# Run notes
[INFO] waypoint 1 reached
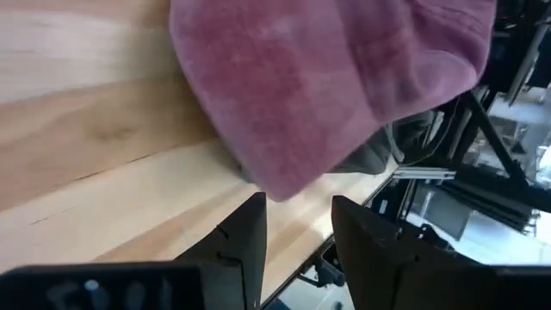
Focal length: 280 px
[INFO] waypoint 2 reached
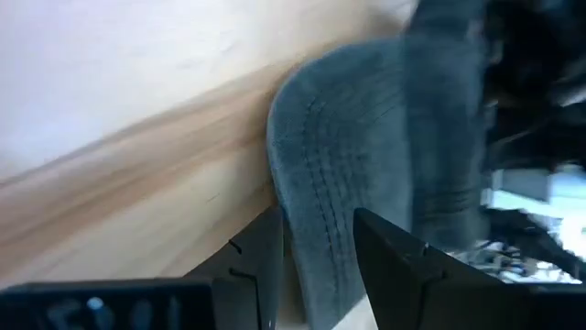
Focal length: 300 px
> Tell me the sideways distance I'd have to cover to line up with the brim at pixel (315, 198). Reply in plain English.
Taken left-right from the claw, the brim at pixel (315, 198) is located 0.1 cm to the left.
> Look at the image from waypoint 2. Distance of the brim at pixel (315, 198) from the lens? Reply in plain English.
The brim at pixel (315, 198) appears at a camera distance of 14.0 cm.
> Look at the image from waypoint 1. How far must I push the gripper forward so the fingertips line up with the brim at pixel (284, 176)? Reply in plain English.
Only counting the approach direction, the brim at pixel (284, 176) is forward of the fingertip plane by 7.2 cm.
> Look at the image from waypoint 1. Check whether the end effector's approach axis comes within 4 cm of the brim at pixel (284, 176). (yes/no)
Yes.
